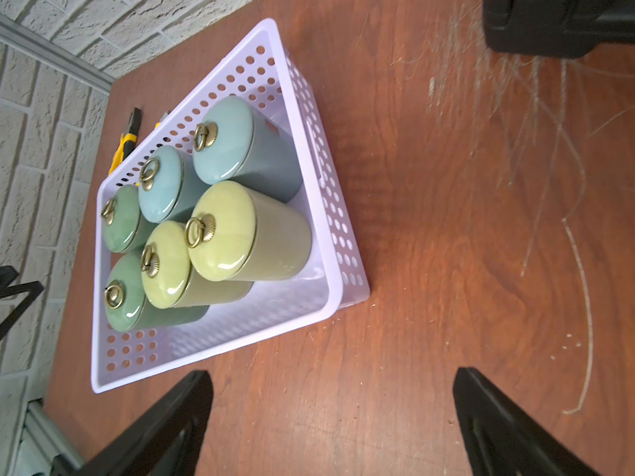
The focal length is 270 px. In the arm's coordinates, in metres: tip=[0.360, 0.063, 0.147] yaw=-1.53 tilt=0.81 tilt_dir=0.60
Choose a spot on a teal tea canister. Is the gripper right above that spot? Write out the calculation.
Teal tea canister: at (170, 189)
Going straight down, the gripper lands at: (420, 335)
Gap right in the image ≈ -0.214 m
Gap up in the image ≈ 0.123 m
Image right, in the arm's axes = (cos(yaw), sin(yaw)) = (cos(-1.53), sin(-1.53)) = (0.041, -0.999)
Image up, in the arm's axes = (-sin(yaw), cos(yaw)) = (0.999, 0.041)
Move = gap right * image right + gap up * image up = -0.214 * (0.041, -0.999) + 0.123 * (0.999, 0.041) = (0.114, 0.219) m
Goal = tip + move = (0.360, 0.063) + (0.114, 0.219) = (0.474, 0.282) m
Distance to move = sqrt(0.114^2 + 0.219^2) = 0.247 m
Lined up (within 0.02 m)? 0.247 >= 0.02, so no
